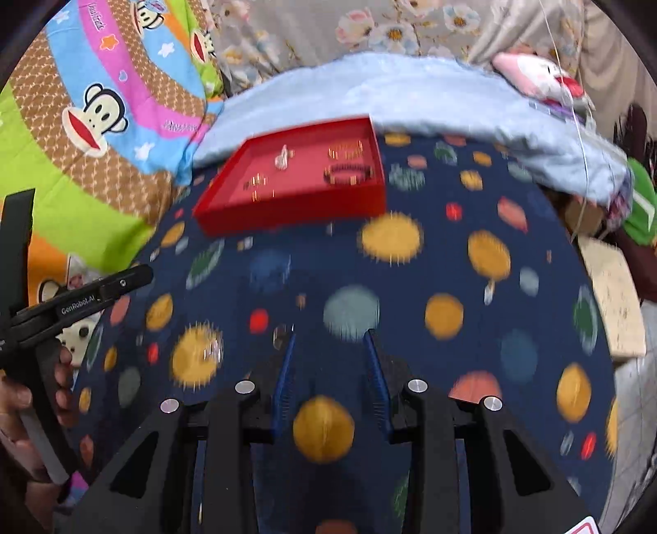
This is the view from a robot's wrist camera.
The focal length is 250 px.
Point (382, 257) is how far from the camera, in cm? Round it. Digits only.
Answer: 25
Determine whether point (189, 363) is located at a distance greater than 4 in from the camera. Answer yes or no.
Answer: yes
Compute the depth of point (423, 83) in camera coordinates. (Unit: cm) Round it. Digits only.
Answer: 59
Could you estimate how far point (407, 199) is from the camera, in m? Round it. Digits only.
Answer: 0.30
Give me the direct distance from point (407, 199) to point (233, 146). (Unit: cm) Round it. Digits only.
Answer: 38
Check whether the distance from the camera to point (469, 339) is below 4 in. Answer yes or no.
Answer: no
